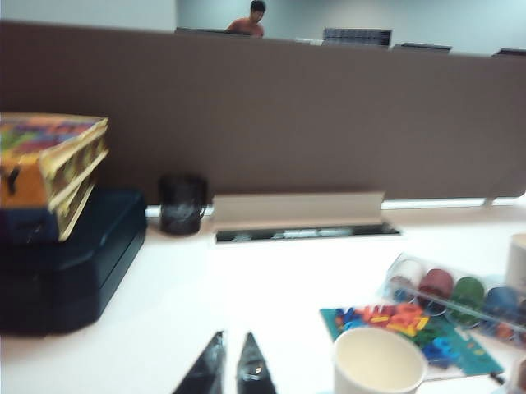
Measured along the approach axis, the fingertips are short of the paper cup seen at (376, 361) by 16.4 cm.
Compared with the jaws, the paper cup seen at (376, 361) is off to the right.
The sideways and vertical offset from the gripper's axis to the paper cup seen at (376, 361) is 10.5 cm to the right and 21.8 cm down.
